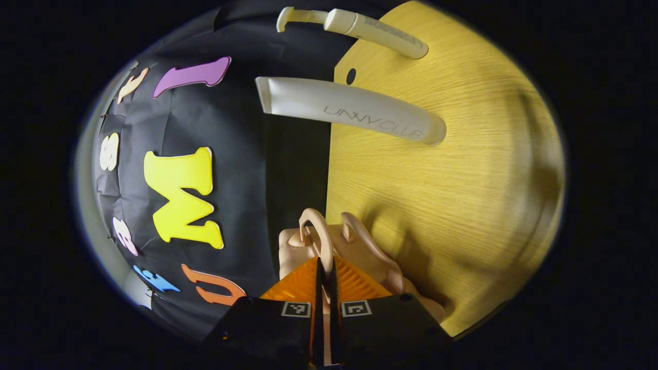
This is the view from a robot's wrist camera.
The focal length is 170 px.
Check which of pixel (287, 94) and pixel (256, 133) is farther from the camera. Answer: pixel (256, 133)
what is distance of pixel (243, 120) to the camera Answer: 34.0 cm
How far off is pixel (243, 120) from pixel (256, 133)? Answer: 5.7 cm
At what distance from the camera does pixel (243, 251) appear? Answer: 41.7 cm
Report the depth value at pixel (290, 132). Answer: 38.7 cm
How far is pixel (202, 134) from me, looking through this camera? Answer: 31.9 cm
